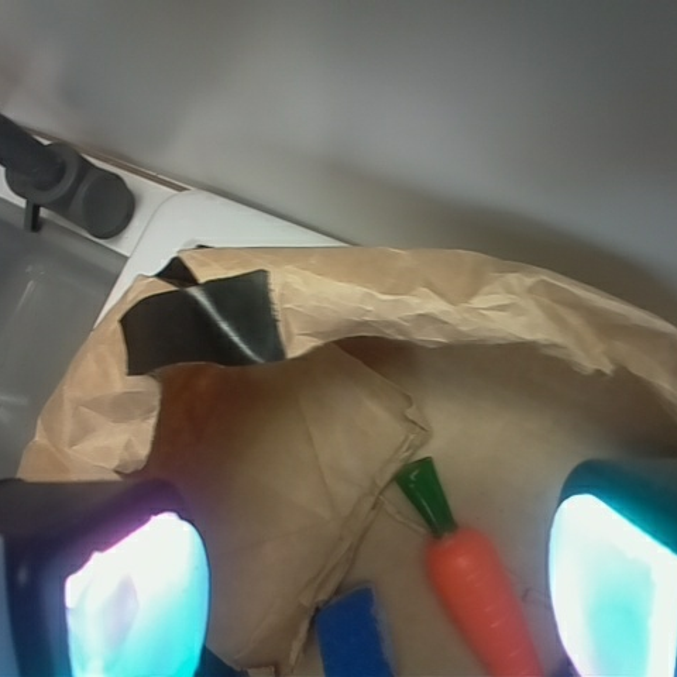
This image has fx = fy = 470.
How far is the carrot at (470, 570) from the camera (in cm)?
19.2
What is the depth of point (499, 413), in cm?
20.7
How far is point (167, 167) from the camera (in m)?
0.247
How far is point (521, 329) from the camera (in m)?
0.112
